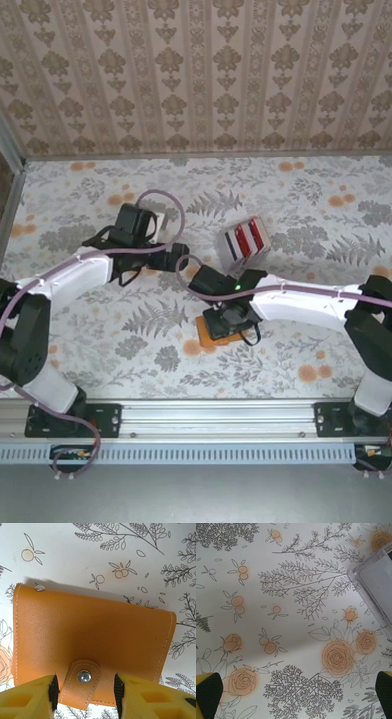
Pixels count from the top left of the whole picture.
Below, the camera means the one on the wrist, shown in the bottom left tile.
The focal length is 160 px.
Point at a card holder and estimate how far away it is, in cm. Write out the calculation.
Pixel: (91, 629)
Edges: (13, 639), (163, 667)
Size in pixels = sqrt((163 - 13)**2 + (667 - 639)**2) = 153 px
Real size ~ 10.0 cm
Distance from the camera = focal length * real size / size in pixels = 160 * 10.0 / 153 = 10.5 cm
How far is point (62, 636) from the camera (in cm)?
9.9
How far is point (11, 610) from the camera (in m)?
0.118
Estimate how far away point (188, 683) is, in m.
0.122
